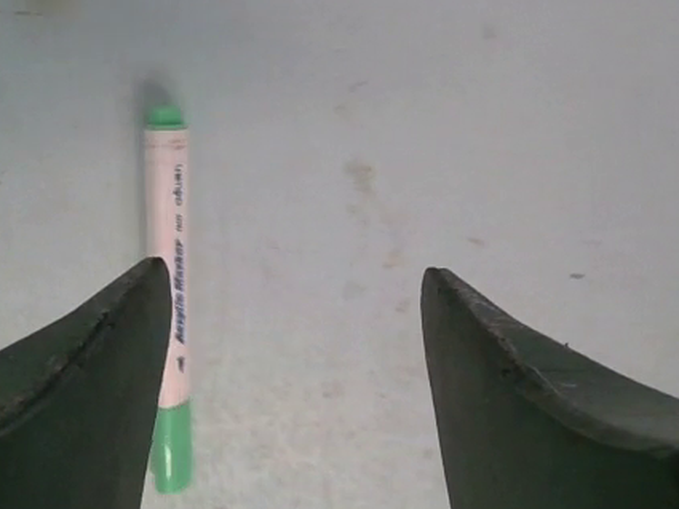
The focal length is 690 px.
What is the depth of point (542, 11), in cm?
25.3
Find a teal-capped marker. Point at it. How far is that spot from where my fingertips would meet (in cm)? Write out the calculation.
Where the fingertips would meet: at (291, 285), depth: about 14.9 cm
Teal-capped marker: at (166, 128), depth: about 20.9 cm
Forward = object depth - fingertip depth = 20.9 - 14.9 = 6.0 cm
Right of the fingertips: about -3.9 cm
Down from the fingertips: about -4.1 cm
Total distance = sqrt(forward^2 + right^2 + down^2) = sqrt(6.0^2 + (-3.9)^2 + (-4.1)^2) = 8.2 cm
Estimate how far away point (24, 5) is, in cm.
19.2
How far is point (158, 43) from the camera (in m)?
0.206
